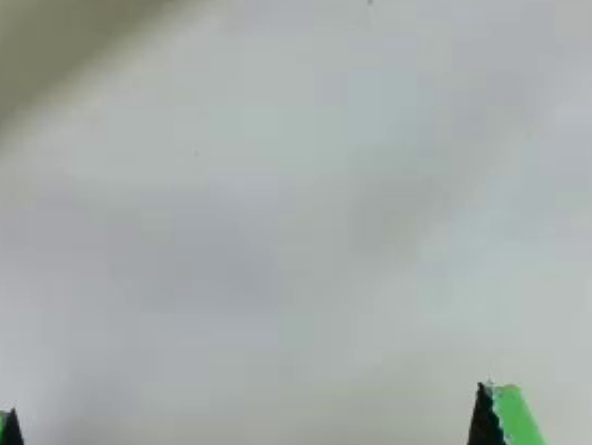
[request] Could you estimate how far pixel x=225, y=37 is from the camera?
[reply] 24.4 centimetres
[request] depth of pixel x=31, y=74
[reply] 24.7 centimetres
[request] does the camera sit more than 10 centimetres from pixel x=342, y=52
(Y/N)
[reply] Y
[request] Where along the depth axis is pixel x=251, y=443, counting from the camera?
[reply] 23.5 centimetres
